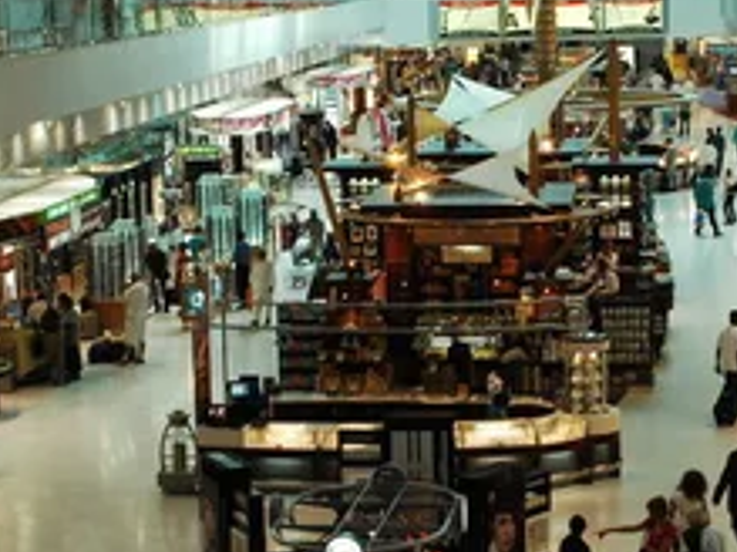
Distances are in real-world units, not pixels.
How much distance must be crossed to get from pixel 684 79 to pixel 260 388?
5254 centimetres

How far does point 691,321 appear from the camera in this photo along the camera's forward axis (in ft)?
103

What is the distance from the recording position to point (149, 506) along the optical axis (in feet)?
67.4

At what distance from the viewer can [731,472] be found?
17617mm

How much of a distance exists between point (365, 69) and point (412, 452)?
38230 millimetres

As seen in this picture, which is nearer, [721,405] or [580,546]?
[580,546]

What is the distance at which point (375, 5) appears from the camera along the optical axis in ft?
168

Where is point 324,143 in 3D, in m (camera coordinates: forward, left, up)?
(49.84, 1.00, 3.06)

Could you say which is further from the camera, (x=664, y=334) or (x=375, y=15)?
(x=375, y=15)

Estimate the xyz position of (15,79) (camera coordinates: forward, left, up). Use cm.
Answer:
(2229, 362, 201)

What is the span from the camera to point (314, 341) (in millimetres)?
23597

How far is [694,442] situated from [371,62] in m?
36.6

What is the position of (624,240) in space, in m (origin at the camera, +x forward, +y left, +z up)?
(31.51, -3.75, 0.52)

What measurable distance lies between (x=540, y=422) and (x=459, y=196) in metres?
7.71

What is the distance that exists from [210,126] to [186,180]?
11.2ft

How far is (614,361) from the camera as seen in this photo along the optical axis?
86.9 feet

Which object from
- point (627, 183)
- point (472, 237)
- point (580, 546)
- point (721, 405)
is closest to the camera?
point (580, 546)

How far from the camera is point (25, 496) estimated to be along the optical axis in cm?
2115

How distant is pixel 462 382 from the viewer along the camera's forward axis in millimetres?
23140

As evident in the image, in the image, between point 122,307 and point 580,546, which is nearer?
point 580,546

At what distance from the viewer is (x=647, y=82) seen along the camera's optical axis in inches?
2539

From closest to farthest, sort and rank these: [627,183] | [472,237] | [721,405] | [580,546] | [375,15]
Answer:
[580,546]
[721,405]
[472,237]
[627,183]
[375,15]

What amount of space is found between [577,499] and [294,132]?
106 feet
